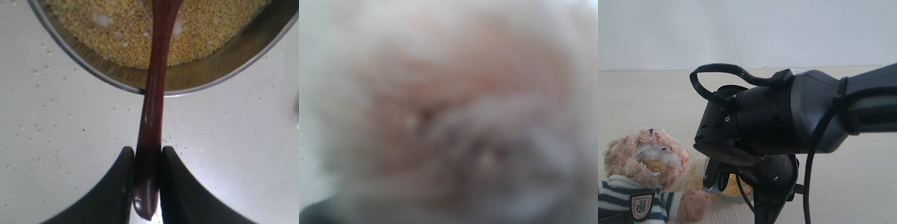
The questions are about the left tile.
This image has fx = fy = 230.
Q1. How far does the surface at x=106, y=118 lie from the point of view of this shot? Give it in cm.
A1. 19.3 cm

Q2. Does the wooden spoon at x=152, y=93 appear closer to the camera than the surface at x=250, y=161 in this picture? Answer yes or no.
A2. Yes

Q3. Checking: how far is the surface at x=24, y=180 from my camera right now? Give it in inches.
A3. 7.8 in

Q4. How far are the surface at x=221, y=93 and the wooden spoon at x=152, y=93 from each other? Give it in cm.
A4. 13.8 cm

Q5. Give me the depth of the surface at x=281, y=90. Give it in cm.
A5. 25.6 cm

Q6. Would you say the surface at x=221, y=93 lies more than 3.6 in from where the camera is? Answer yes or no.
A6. Yes

